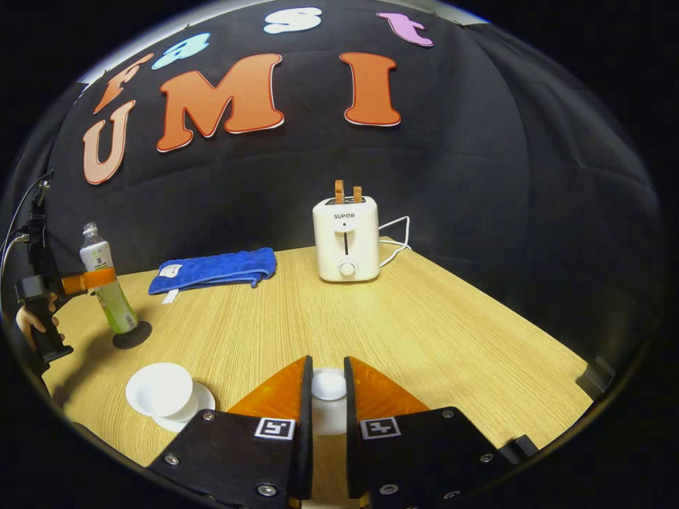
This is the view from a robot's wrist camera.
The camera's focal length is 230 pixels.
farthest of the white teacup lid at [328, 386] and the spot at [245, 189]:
The spot at [245, 189]
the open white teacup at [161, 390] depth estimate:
118 mm
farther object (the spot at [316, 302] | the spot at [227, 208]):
The spot at [227, 208]
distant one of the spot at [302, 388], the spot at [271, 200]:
The spot at [271, 200]
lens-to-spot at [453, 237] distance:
651 mm
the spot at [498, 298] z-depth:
574 mm
